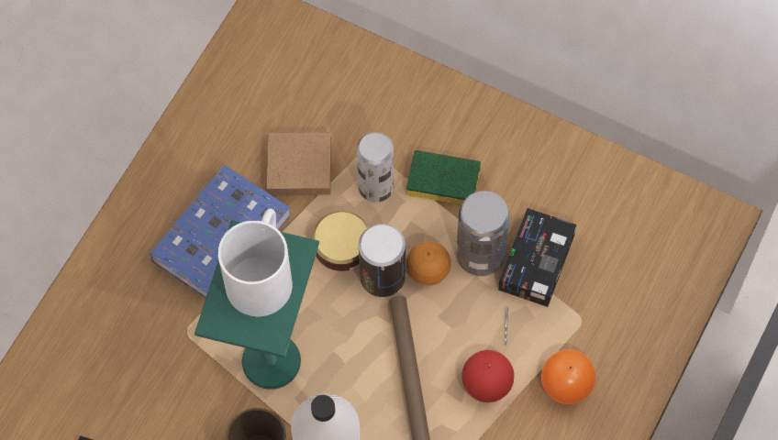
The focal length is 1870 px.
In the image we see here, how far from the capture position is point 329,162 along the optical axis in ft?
9.150

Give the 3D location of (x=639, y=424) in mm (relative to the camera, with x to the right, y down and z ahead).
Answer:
(353, 289, 2642)

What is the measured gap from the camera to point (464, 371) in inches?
103.23

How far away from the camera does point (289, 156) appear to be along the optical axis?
9.165 feet

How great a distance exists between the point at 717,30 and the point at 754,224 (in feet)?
1.018

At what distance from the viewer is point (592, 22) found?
2.792m

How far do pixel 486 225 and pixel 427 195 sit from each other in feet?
0.642

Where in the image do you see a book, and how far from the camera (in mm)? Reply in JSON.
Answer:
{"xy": [209, 225], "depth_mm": 2744}

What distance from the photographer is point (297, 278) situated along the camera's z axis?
7.978 ft

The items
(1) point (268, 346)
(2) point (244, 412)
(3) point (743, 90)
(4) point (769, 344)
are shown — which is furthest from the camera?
(3) point (743, 90)

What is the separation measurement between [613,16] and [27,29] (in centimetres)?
139.7

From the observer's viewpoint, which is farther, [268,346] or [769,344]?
[268,346]

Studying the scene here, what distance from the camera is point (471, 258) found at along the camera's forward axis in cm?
268.0

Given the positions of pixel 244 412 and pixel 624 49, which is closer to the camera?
pixel 244 412

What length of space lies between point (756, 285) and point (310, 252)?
49.78 inches

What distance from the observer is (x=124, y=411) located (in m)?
2.657

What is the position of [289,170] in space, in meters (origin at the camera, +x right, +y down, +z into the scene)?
(-0.148, -0.074, 2.784)

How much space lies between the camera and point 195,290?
8.955ft

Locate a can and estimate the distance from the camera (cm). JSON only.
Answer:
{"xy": [375, 167], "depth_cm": 267.5}
